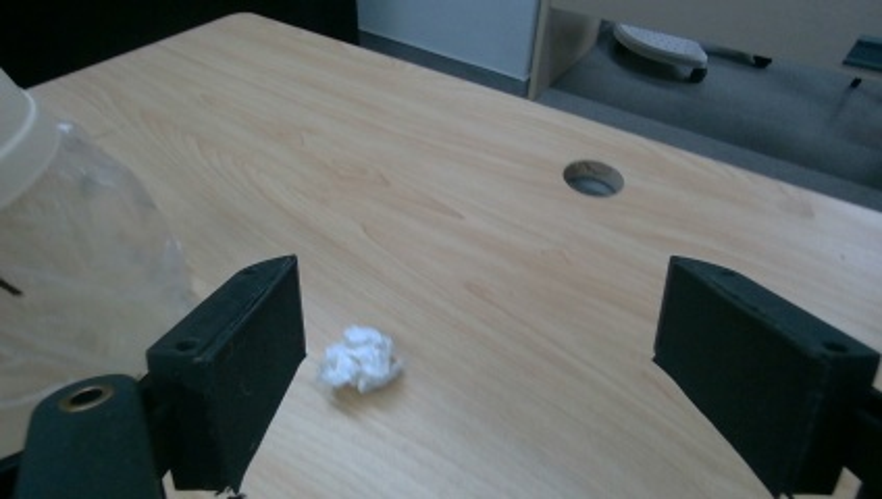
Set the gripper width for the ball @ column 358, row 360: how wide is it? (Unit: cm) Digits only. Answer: 3.8
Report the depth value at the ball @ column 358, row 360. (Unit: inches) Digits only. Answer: 9.1
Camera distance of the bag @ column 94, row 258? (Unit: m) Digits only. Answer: 0.204
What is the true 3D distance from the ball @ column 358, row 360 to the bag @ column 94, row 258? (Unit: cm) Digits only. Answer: 13.0
